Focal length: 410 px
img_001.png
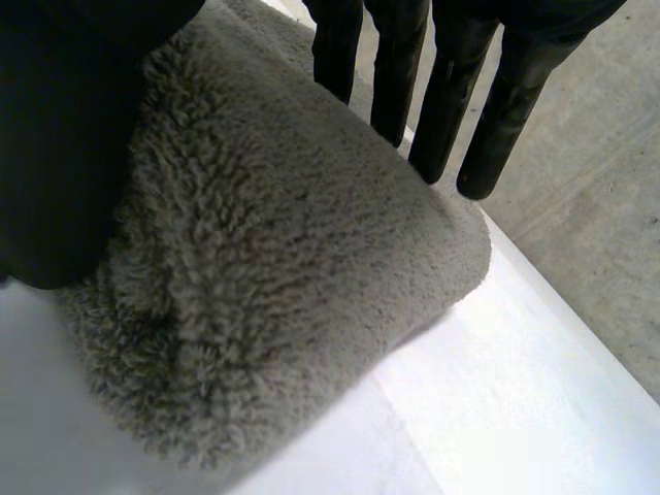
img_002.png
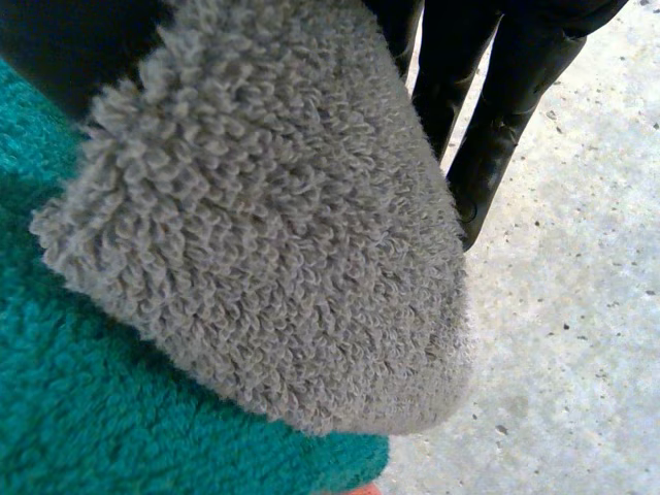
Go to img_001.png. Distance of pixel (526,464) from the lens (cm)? The depth is 18 centimeters.
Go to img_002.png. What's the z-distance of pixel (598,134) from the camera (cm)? Looks like 54 centimeters.
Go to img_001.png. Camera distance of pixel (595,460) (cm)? It's 23 centimeters away.
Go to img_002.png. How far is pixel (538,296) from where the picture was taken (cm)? Roughly 50 centimeters from the viewpoint.
